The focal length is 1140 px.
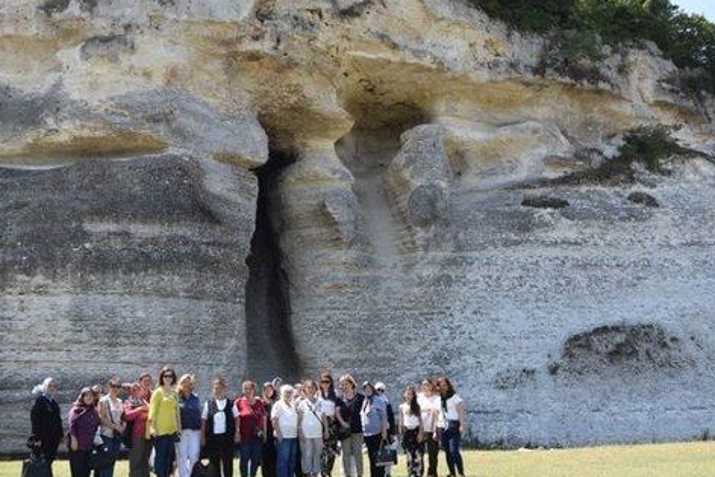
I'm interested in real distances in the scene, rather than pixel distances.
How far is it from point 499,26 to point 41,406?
60.0 ft

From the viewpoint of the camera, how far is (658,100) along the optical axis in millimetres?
30707

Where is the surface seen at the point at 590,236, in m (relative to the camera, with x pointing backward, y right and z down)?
(-26.41, 5.35, -0.04)

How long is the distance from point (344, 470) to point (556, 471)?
9.18ft

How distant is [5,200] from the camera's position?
21842 mm

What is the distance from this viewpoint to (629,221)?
26917 millimetres

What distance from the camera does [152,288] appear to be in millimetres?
21661

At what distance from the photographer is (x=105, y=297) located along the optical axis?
21.3 meters

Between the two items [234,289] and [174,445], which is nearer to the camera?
[174,445]

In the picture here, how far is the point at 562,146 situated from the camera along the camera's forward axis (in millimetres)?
28453

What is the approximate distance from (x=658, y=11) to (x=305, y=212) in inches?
511

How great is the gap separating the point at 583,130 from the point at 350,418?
16796mm

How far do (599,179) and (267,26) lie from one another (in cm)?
912

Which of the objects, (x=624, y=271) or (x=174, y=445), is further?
(x=624, y=271)

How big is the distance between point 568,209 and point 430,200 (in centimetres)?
333

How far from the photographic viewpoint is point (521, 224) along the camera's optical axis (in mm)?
26292

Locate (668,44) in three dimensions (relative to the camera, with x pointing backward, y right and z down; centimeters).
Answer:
(-3191, 864, -539)

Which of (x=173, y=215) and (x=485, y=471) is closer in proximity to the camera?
(x=485, y=471)

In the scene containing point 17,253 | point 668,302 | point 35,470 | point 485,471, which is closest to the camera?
point 35,470

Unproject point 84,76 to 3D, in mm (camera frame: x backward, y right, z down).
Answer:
(-23135, -5608, -3326)

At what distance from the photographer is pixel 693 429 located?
22.9m

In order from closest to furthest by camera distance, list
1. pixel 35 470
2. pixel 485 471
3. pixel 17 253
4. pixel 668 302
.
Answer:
pixel 35 470 → pixel 485 471 → pixel 17 253 → pixel 668 302

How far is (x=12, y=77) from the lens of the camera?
23392 millimetres
